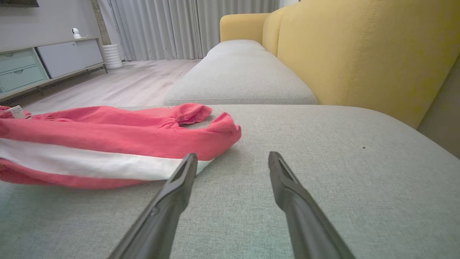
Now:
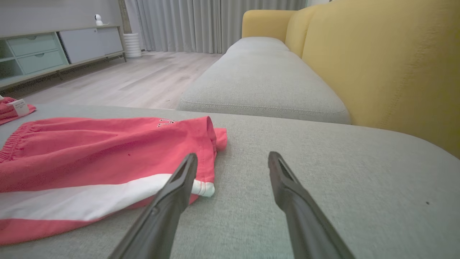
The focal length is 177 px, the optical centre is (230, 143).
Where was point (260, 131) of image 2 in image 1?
[235, 113]
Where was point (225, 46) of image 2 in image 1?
[205, 51]
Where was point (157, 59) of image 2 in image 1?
[139, 68]
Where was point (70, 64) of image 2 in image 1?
[51, 78]
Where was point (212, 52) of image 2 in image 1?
[194, 58]
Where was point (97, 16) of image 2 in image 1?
[75, 29]
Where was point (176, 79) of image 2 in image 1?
[160, 85]
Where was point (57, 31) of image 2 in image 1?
[35, 47]
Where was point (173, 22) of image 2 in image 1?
[152, 31]
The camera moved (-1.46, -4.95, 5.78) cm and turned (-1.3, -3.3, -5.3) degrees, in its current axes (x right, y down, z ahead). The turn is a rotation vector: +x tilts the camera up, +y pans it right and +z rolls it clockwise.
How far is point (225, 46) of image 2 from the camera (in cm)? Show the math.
In image 1: (205, 51)
Lens distortion: small
Without the rotation = (205, 51) rotated by (1.3, 3.3, 5.3) degrees = (224, 45)
Parallax in x = 224 − 225 = -1 px, too small to triangulate
Estimated depth ≈ 335.9 cm
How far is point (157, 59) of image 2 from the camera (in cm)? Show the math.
In image 1: (139, 68)
Lens distortion: small
Without the rotation = (139, 68) rotated by (1.3, 3.3, 5.3) degrees = (158, 58)
Parallax in x = 158 − 157 = 1 px, too small to triangulate
Estimated depth ≈ 284.7 cm
